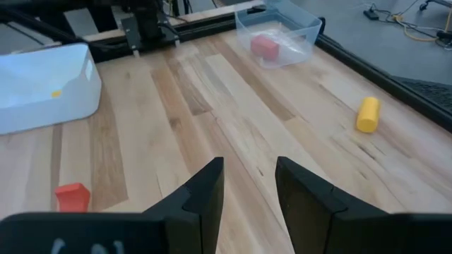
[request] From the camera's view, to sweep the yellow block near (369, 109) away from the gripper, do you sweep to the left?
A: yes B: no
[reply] B
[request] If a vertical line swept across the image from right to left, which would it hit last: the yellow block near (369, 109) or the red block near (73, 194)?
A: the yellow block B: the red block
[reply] B
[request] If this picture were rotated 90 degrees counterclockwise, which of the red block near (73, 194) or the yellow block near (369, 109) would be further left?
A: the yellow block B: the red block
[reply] A
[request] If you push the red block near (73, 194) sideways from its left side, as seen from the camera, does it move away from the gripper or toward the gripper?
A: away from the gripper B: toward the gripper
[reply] B
